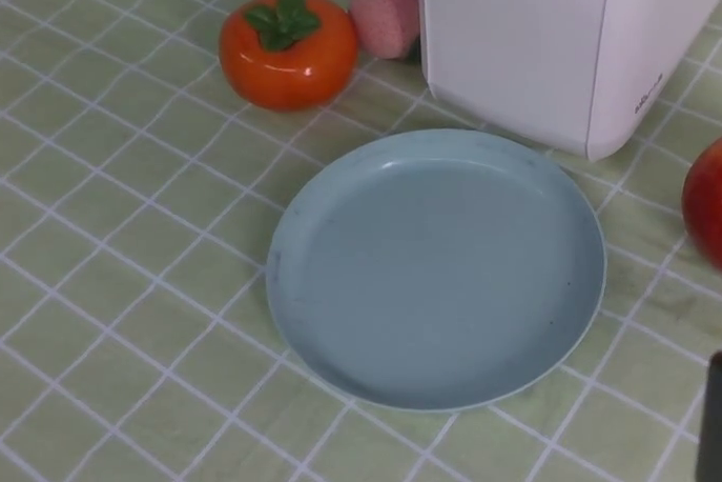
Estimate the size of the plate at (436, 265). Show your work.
Real size: about 18.8 cm
Edges: (266, 270), (605, 270)
Size in pixels = 605 - 266 = 339 px
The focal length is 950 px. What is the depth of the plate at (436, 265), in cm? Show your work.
Distance from the camera = focal length * real size / size in pixels = 950 * 18.8 / 339 = 52.7 cm
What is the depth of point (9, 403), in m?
0.522
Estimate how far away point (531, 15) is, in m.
0.495
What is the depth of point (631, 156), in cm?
58.4
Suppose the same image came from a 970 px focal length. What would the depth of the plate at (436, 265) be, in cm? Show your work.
Distance from the camera = focal length * real size / size in pixels = 970 * 18.8 / 339 = 53.8 cm
